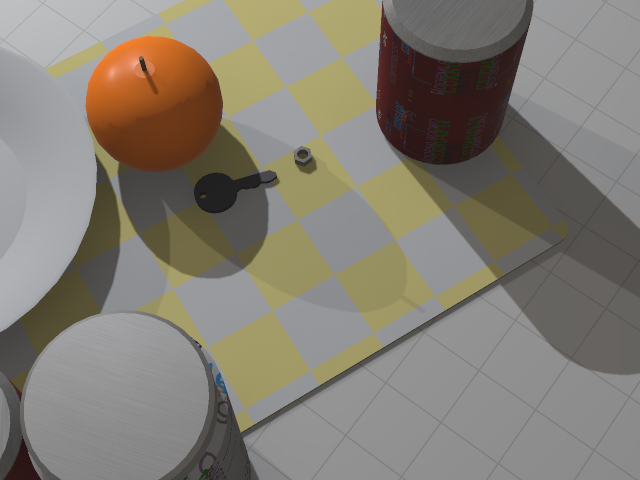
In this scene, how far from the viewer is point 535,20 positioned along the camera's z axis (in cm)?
63.9

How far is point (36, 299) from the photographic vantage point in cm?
53.9

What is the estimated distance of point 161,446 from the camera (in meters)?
0.38

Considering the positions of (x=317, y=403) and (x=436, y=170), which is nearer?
(x=317, y=403)

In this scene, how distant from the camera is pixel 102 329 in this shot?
1.315ft

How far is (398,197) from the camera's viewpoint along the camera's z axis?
1.925 feet

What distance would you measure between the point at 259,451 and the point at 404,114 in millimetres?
192

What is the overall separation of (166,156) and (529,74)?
0.22m

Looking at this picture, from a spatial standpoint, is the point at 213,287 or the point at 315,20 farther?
the point at 315,20

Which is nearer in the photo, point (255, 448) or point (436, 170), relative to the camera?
point (255, 448)

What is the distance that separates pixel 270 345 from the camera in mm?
551

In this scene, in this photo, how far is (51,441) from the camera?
38.3 centimetres

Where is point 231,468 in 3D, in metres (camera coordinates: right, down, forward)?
(-0.037, 0.096, 0.438)

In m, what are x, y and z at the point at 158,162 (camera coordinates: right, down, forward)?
(-0.086, -0.041, 0.558)

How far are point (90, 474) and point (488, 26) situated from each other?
27.8 cm

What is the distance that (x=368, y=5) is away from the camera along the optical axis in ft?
2.11

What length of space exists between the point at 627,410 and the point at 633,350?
3.3cm

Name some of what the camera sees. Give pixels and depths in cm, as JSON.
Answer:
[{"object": "jar", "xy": [130, 405], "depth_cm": 38.8}, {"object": "can", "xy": [447, 74], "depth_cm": 50.8}]
